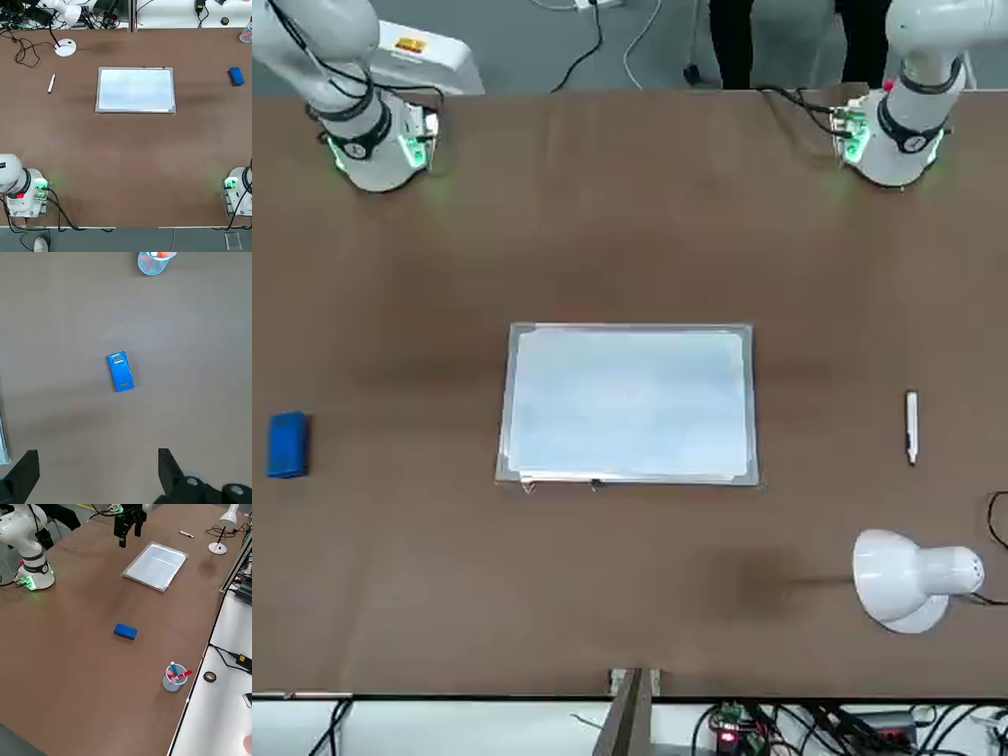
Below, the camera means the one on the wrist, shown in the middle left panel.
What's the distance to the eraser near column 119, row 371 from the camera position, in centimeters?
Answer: 56.8 cm
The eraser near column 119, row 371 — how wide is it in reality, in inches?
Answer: 2.2 in
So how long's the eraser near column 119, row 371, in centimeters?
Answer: 10.9 cm
